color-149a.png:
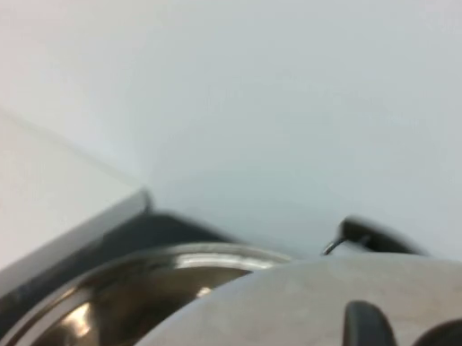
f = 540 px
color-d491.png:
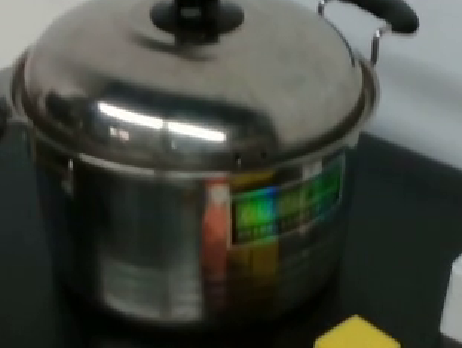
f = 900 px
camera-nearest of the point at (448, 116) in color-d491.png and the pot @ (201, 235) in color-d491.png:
The pot @ (201, 235) in color-d491.png
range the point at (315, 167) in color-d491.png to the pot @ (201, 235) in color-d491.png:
75 millimeters
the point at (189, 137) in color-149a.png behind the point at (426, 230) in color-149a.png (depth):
162 millimeters
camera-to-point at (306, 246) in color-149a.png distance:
565 millimeters
